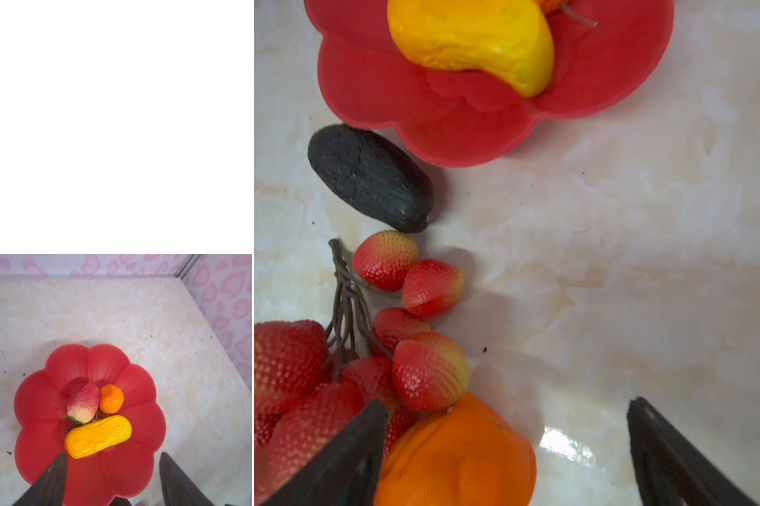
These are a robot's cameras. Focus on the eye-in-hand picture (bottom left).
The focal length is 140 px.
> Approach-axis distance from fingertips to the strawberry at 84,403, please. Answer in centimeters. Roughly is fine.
13 centimeters or so.
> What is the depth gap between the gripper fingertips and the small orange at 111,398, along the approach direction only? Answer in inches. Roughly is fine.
6 inches.
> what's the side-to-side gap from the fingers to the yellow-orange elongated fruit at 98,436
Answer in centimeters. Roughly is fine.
2 centimeters to the left to line up with the yellow-orange elongated fruit at 98,436.
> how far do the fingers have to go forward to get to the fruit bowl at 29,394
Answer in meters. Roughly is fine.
0.12 meters forward.
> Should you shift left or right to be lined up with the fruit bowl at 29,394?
Easy: left.
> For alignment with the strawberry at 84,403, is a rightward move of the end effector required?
No.
